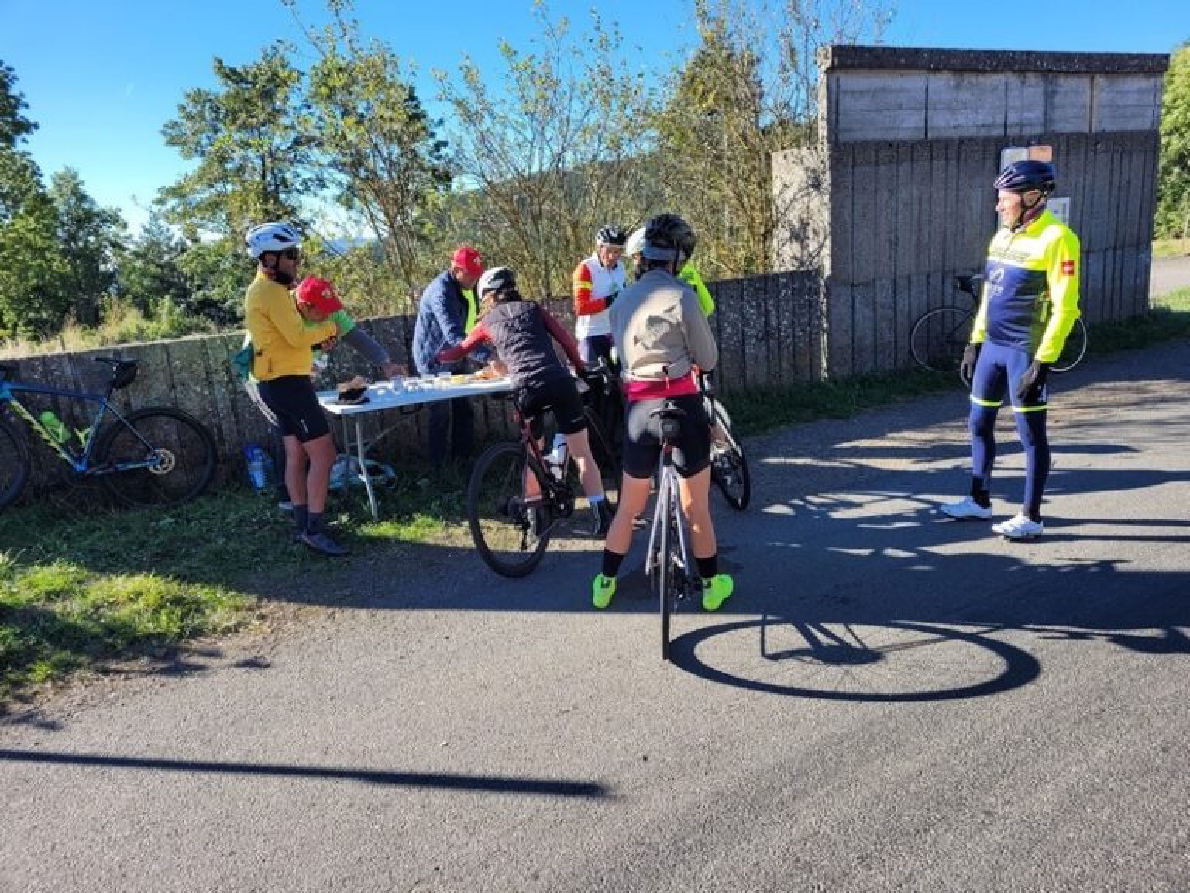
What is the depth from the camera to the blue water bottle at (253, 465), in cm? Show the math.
Opposite edges: (252, 444), (261, 491)
Actual span parallel to the image plane ≈ 36.7 cm
Span in the image = sqrt((261 - 252)^2 + (491 - 444)^2) = 48 px
Focal length ≈ 850 px
Depth = focal length * actual span / span in the image = 850 * 36.7 / 48 = 649.9 cm
